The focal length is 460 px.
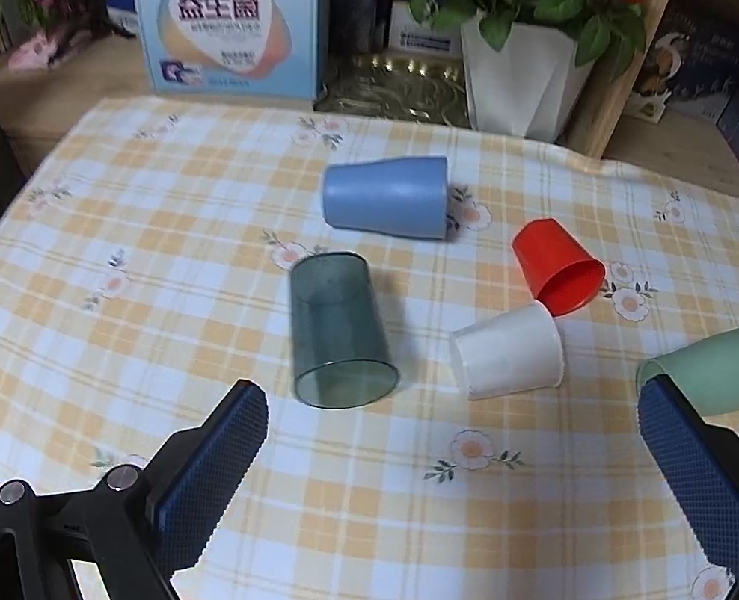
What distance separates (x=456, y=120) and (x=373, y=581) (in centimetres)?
53.9

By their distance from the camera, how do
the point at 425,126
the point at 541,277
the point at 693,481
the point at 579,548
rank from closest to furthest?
the point at 693,481, the point at 579,548, the point at 541,277, the point at 425,126

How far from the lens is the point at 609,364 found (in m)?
0.348

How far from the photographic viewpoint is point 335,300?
301mm

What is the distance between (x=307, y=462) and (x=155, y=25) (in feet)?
1.940

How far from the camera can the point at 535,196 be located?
460mm

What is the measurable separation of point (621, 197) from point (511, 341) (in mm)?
289

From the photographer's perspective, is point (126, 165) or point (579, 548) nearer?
point (579, 548)

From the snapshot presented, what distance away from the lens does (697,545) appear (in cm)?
25.2

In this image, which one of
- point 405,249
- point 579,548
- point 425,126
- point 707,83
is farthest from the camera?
point 707,83

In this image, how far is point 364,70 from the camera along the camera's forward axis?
64.0 cm

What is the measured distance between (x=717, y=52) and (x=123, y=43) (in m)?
1.117

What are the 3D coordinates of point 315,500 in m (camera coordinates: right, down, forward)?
(-0.040, 0.135, 0.288)

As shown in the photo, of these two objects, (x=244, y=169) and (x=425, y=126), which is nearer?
(x=244, y=169)

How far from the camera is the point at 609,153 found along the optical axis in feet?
1.839

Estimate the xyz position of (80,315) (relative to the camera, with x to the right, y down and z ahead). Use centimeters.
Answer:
(-26.2, 2.1, 35.6)

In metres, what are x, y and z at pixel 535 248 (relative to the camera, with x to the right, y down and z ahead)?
(0.136, -0.042, 0.362)

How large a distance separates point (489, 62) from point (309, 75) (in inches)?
9.93

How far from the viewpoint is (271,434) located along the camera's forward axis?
0.313 meters

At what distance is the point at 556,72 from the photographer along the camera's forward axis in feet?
1.338

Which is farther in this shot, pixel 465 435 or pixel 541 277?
pixel 541 277

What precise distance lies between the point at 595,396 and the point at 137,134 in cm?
57.4

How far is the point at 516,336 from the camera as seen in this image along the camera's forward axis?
0.298 metres
